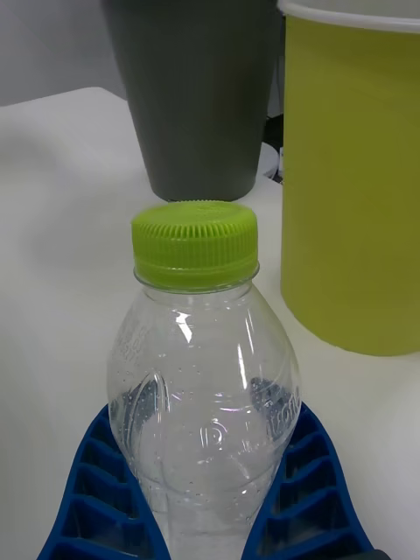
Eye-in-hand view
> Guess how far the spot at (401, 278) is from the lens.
0.221 meters.
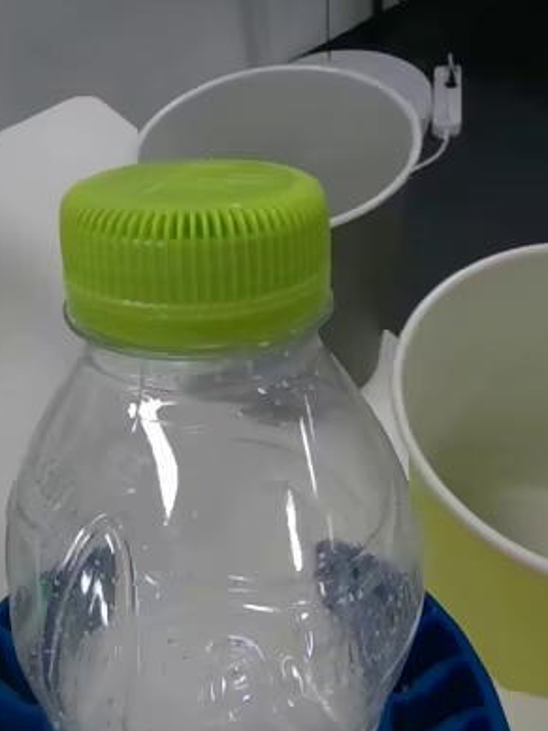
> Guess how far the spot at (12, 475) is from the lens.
0.648 meters.
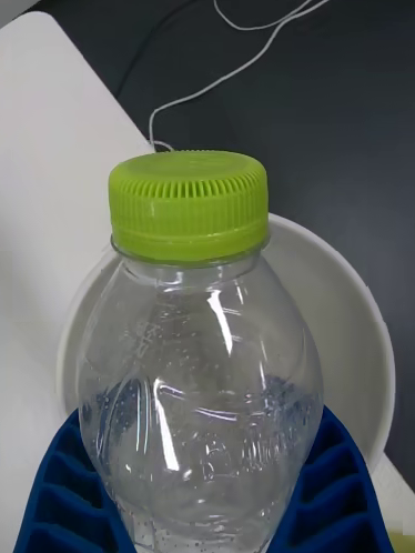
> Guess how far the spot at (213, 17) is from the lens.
1.493 meters.
